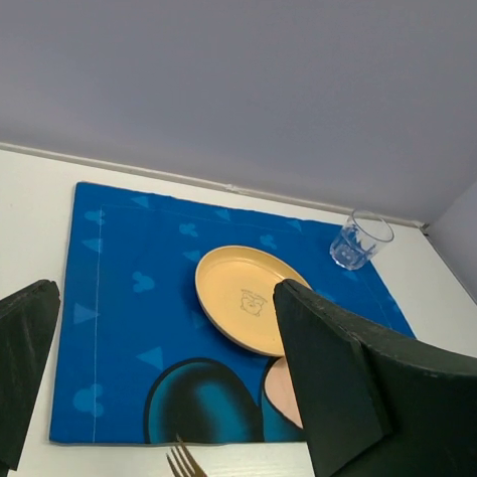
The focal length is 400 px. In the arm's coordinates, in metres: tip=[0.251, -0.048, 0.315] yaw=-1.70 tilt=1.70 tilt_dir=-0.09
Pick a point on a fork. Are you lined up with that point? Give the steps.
Fork: pixel (180, 456)
Going straight down, the gripper lands: below the picture
Error right in the picture ≈ 0.104 m
Error up in the picture ≈ 0.045 m
Picture right, in the arm's axes = (cos(yaw), sin(yaw)) = (cos(-1.70), sin(-1.70)) = (-0.129, -0.992)
Picture up, in the arm's axes = (-sin(yaw), cos(yaw)) = (0.992, -0.129)
Move = error right * picture right + error up * picture up = 0.104 * (-0.129, -0.992) + 0.045 * (0.992, -0.129) = (0.031, -0.109) m
Target = tip + move = (0.251, -0.048) + (0.031, -0.109) = (0.282, -0.157) m
Distance to move = sqrt(0.031^2 + (-0.109)^2) = 0.113 m
Lined up (within 0.02 m)? 0.113 >= 0.02, so no
